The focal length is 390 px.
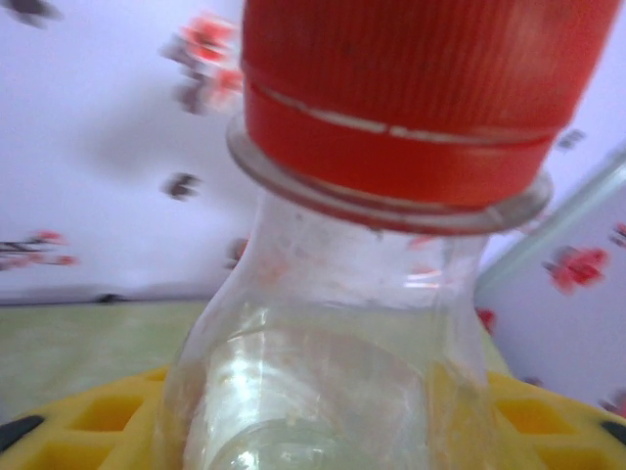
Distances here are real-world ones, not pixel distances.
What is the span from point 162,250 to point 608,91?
67.9cm

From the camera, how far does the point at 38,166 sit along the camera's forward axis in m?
0.375

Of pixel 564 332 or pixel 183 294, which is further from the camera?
pixel 564 332

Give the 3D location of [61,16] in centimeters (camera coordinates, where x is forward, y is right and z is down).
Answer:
(29.0, -19.2, -16.7)

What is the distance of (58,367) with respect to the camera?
0.467m

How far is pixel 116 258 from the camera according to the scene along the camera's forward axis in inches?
19.80

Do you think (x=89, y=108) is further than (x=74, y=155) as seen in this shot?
No

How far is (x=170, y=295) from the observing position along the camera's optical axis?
59.8 cm

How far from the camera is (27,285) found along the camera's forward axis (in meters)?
0.490

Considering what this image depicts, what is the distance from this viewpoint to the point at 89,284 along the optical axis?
525 millimetres

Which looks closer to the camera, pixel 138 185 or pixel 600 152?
pixel 138 185

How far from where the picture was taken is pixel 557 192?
74.4 cm

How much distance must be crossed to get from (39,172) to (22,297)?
8.58 inches

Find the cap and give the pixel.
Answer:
(411,88)

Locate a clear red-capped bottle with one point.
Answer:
(333,343)

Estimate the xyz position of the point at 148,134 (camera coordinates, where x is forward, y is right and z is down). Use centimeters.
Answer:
(38.6, -16.6, -10.1)

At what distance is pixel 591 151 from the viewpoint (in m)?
0.669

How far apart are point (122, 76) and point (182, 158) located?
0.340 feet

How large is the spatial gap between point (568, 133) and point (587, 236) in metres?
0.261
